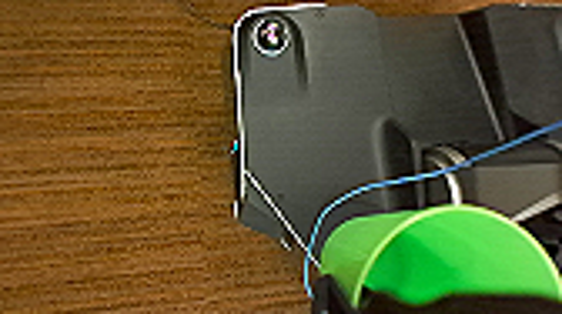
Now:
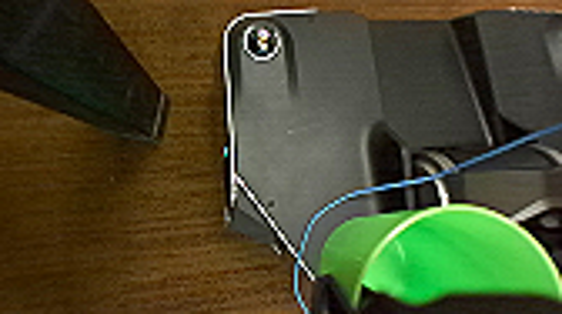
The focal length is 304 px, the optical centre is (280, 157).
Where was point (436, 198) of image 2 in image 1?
[446, 192]
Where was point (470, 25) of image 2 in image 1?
[479, 18]
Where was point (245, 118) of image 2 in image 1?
[255, 114]
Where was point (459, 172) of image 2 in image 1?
[471, 165]
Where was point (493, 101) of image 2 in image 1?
[503, 97]
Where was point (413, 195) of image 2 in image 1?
[423, 188]
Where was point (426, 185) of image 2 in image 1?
[438, 178]
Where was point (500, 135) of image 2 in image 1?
[510, 129]
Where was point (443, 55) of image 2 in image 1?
[452, 49]
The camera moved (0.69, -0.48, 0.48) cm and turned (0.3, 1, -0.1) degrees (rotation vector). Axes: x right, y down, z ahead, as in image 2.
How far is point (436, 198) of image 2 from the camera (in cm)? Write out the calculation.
Match in image 1: (446, 192)
Lens distortion: small
With the camera's turn undone = (446, 192) rotated by (-0.3, -1, 0.1) degrees = (439, 194)
Disparity in y = 194 − 198 = -4 px, too small to triangulate
Depth by eye ≈ 36.0 cm
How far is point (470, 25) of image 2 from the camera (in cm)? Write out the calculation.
Match in image 1: (479, 18)
Lens distortion: small
With the camera's turn undone = (479, 18) rotated by (-0.3, -1, 0.1) degrees = (471, 22)
Disparity in y = 22 − 25 = -3 px, too small to triangulate
Depth by eye ≈ 51.5 cm
